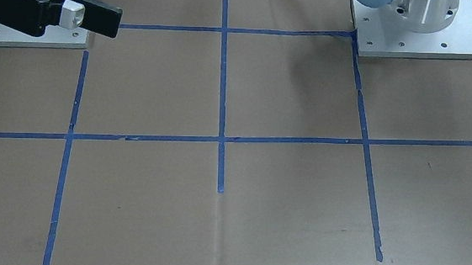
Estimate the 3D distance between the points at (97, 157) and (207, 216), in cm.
20.8
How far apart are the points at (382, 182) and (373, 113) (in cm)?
13.5
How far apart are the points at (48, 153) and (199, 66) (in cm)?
29.9
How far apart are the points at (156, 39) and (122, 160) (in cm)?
25.9
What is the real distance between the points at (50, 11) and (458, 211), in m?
0.71
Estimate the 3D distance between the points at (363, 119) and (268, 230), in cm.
26.7
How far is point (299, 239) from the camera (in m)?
0.88
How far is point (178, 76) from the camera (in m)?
1.03
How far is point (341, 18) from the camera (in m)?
1.11
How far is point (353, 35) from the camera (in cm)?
109.0
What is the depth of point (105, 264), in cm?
85.2
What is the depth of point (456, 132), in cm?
99.7
